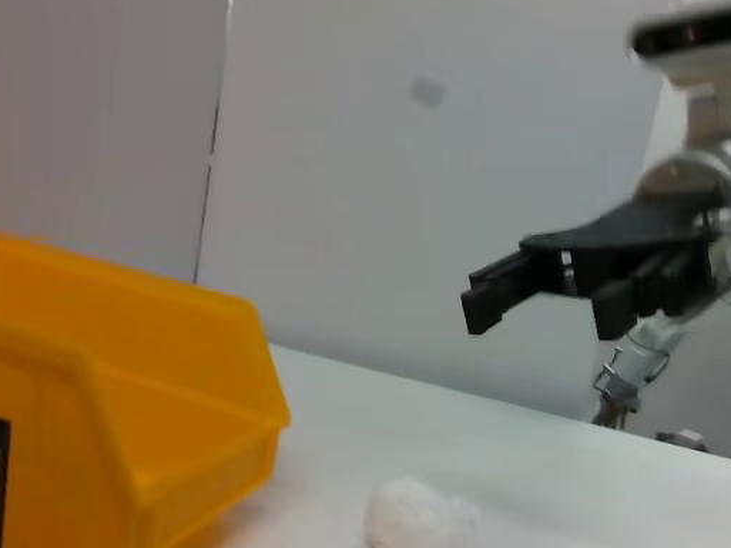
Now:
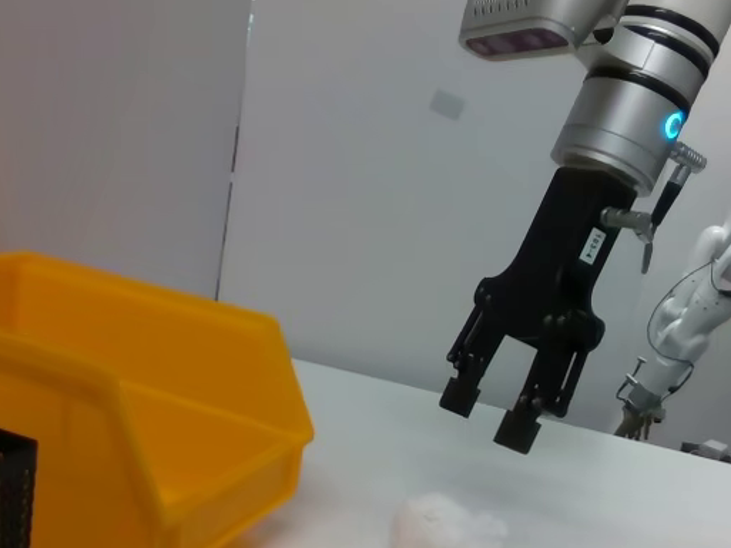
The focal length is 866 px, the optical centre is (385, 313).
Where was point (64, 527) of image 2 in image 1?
[38, 509]
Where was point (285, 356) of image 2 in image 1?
[262, 340]
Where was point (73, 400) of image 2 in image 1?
[47, 382]
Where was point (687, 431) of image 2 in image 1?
[664, 422]
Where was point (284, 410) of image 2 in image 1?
[260, 395]
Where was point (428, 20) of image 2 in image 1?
[409, 7]
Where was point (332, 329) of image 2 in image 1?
[311, 315]
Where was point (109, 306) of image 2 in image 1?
[85, 289]
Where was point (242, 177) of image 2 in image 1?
[222, 161]
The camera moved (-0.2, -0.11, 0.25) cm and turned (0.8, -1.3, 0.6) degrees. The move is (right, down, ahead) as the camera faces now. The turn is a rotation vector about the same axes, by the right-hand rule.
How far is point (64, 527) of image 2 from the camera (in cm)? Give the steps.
In image 1: (38, 509)
Lens distortion: small
Corrected for the turn = (38, 509) rotated by (-0.8, 1.3, -0.6) degrees = (62, 523)
Parallax in y = 523 - 527 = -4 px, too small to triangulate
Estimated depth ≈ 39.1 cm
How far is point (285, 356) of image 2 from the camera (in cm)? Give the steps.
In image 1: (262, 340)
Lens distortion: small
Corrected for the turn = (262, 340) rotated by (-0.8, 1.3, -0.6) degrees = (282, 353)
Parallax in x = 282 - 285 = -3 px, too small to triangulate
Estimated depth ≈ 48.4 cm
